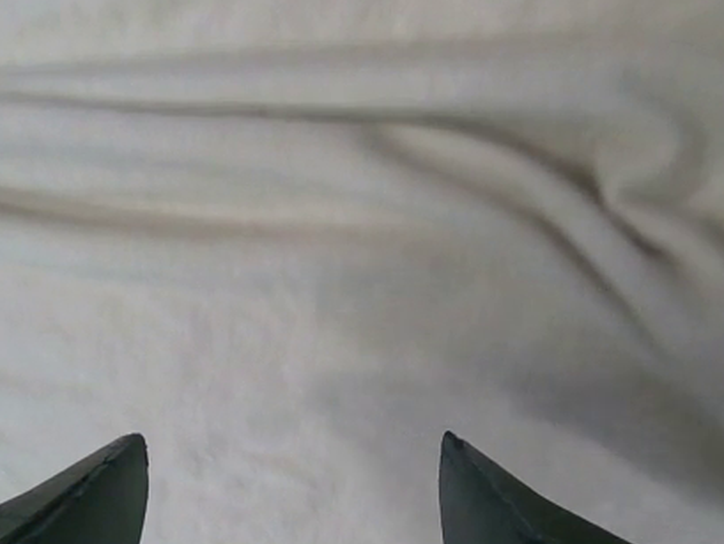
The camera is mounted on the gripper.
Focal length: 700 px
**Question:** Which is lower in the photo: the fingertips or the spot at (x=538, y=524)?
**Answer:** The spot at (x=538, y=524)

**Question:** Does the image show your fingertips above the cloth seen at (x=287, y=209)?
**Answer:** No

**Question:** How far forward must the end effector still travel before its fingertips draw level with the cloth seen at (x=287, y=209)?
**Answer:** Approximately 6.3 centimeters

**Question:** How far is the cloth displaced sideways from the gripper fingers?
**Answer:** Left by 0.2 centimeters

